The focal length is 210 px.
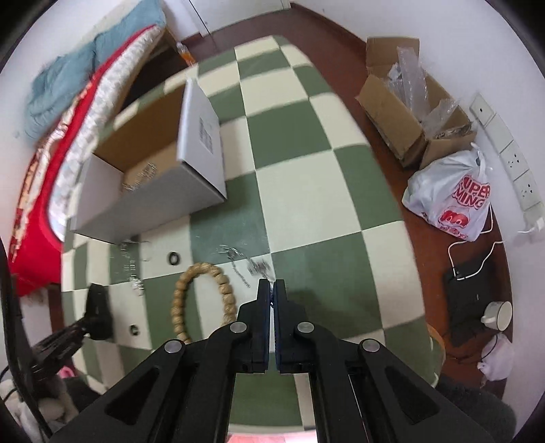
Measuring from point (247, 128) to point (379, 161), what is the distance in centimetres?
56.8

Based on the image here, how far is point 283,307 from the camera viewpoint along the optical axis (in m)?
0.096

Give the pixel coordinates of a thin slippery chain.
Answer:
[253, 266]

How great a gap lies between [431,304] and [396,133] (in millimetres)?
510

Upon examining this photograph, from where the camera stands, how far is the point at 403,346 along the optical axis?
123 mm

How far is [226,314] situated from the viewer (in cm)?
16.2

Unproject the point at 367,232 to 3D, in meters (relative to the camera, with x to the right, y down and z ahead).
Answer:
(0.076, 0.001, 0.153)

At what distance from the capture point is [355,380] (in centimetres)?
6.0

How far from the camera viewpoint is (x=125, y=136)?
0.651ft

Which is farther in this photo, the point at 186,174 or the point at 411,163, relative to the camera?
the point at 411,163

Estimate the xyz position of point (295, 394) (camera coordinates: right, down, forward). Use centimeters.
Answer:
(2.0, 13.4, 13.4)

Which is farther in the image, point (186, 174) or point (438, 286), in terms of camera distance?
point (438, 286)

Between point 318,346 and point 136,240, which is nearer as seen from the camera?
point 318,346

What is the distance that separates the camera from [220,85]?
248 mm

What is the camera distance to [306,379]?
0.136 meters

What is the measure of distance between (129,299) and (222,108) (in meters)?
0.261

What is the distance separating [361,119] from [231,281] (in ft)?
2.575

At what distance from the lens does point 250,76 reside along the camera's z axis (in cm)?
23.7
